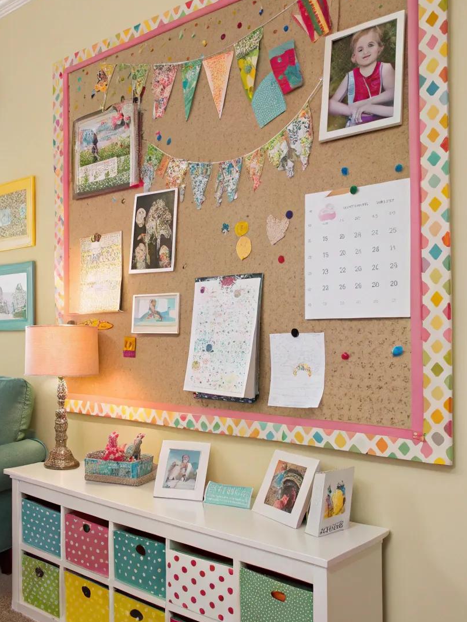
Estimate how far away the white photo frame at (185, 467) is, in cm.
205.7
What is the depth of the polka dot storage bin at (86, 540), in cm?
211.5
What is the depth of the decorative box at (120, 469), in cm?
222.3
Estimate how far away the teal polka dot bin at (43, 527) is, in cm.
229.5
